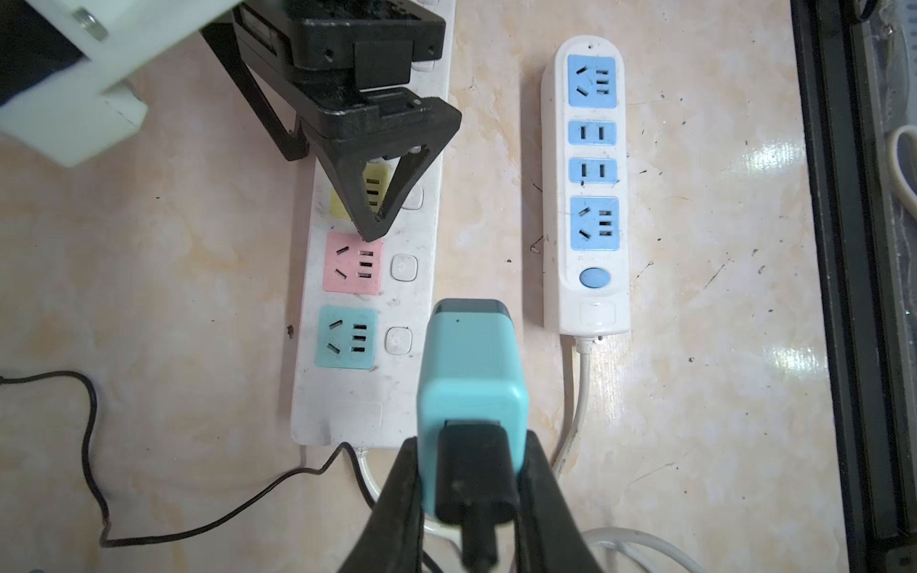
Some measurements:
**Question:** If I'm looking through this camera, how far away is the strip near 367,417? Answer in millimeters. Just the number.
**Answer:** 193

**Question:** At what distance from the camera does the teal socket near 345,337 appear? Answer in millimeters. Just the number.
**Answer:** 194

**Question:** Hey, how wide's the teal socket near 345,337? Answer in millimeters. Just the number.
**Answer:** 33

